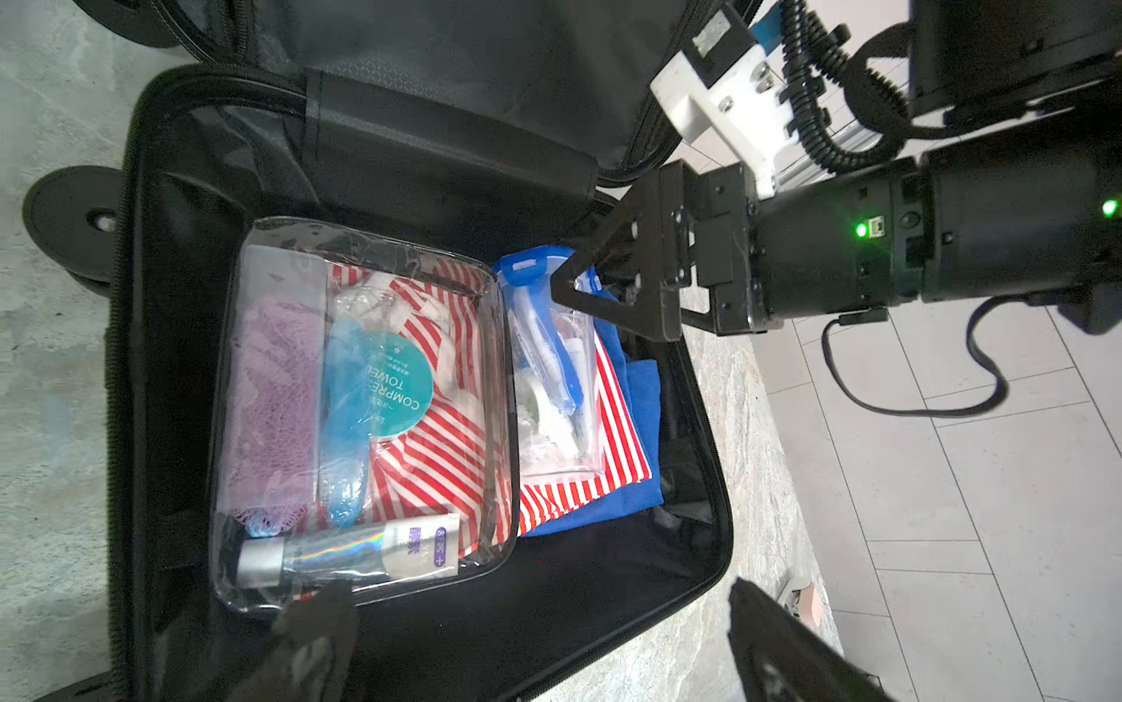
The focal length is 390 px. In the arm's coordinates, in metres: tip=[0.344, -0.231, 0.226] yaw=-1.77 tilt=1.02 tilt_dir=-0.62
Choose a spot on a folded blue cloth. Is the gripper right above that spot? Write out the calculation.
Folded blue cloth: pixel (649, 411)
Going straight down, the gripper lands at: (384, 580)
Error right in the picture: about 0.199 m
Error up in the picture: about 0.117 m
Picture right, in the arm's axes = (cos(yaw), sin(yaw)) = (cos(-1.77), sin(-1.77)) = (-0.198, -0.980)
Picture up, in the arm's axes = (-sin(yaw), cos(yaw)) = (0.980, -0.198)
Move = error right * picture right + error up * picture up = 0.199 * (-0.198, -0.980) + 0.117 * (0.980, -0.198) = (0.075, -0.218) m
Goal = tip + move = (0.344, -0.231) + (0.075, -0.218) = (0.419, -0.449) m
Length of the move = sqrt(0.075^2 + (-0.218)^2) = 0.231 m
Lined up (within 0.02 m)? 0.231 >= 0.02, so no
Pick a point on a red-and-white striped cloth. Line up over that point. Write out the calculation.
Red-and-white striped cloth: pixel (570, 492)
Going straight down, the gripper lands at: (384, 580)
Error right in the picture: about 0.123 m
Error up in the picture: about 0.050 m
Picture right, in the arm's axes = (cos(yaw), sin(yaw)) = (cos(-1.77), sin(-1.77)) = (-0.198, -0.980)
Picture up, in the arm's axes = (-sin(yaw), cos(yaw)) = (0.980, -0.198)
Move = error right * picture right + error up * picture up = 0.123 * (-0.198, -0.980) + 0.050 * (0.980, -0.198) = (0.025, -0.130) m
Goal = tip + move = (0.344, -0.231) + (0.025, -0.130) = (0.369, -0.361) m
Length of the move = sqrt(0.025^2 + (-0.130)^2) = 0.132 m
Lined up already (within 0.02 m)? 0.132 >= 0.02, so no
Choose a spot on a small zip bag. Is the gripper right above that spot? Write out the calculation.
Small zip bag: pixel (547, 365)
Going straight down, the gripper lands at: (384, 580)
Error right in the picture: about 0.093 m
Error up in the picture: about 0.132 m
Picture right, in the arm's axes = (cos(yaw), sin(yaw)) = (cos(-1.77), sin(-1.77)) = (-0.198, -0.980)
Picture up, in the arm's axes = (-sin(yaw), cos(yaw)) = (0.980, -0.198)
Move = error right * picture right + error up * picture up = 0.093 * (-0.198, -0.980) + 0.132 * (0.980, -0.198) = (0.111, -0.117) m
Goal = tip + move = (0.344, -0.231) + (0.111, -0.117) = (0.455, -0.348) m
Length of the move = sqrt(0.111^2 + (-0.117)^2) = 0.161 m
Lined up (within 0.02 m)? 0.161 >= 0.02, so no
